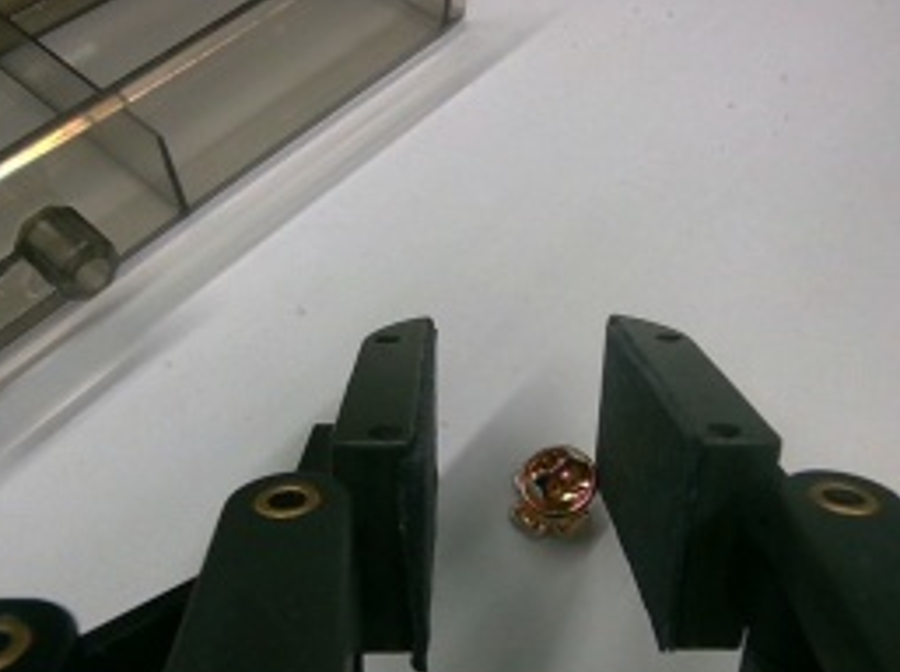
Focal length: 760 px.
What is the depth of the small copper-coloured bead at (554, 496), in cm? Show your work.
Actual size ~ 1.3 cm
Edge pixels: (551, 532), (560, 445)
Apparent size = sqrt((560 - 551)**2 + (532 - 445)**2) = 87 px
Distance = focal length * actual size / apparent size = 760 * 1.3 / 87 = 11.4 cm
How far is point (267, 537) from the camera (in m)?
0.064
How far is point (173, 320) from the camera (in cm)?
12.9
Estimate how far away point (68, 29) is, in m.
0.159
